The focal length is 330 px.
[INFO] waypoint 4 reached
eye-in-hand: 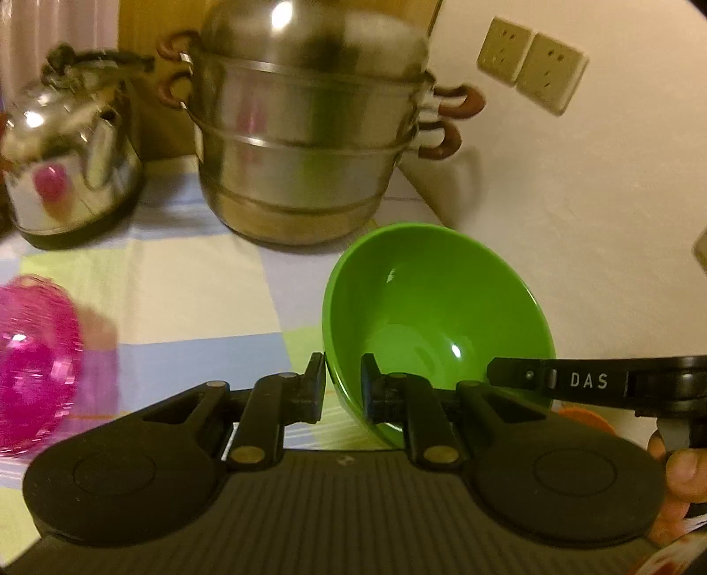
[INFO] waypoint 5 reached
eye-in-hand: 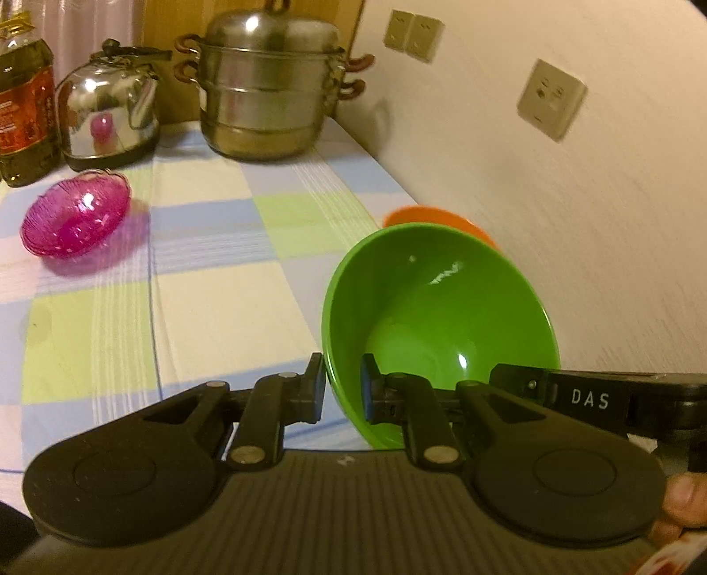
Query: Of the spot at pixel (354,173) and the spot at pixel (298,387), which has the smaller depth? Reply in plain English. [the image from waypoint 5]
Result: In the depth comparison of the spot at pixel (354,173) and the spot at pixel (298,387), the closer one is the spot at pixel (298,387).
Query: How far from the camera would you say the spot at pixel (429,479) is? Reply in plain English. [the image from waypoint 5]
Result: Looking through the camera, the spot at pixel (429,479) is about 0.052 meters away.
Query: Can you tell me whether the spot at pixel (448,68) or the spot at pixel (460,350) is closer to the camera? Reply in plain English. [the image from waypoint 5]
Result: Out of the spot at pixel (448,68) and the spot at pixel (460,350), closest to the camera is the spot at pixel (460,350).
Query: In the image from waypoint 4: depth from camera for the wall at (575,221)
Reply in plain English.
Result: The wall at (575,221) appears at a camera distance of 0.308 meters.
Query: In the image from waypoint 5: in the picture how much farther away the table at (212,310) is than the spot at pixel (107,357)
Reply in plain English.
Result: The table at (212,310) sits deeper in the scene than the spot at pixel (107,357), by 0.076 meters.
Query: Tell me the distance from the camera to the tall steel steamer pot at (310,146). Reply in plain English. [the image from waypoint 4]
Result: The distance between the lens and the tall steel steamer pot at (310,146) is 0.293 meters.
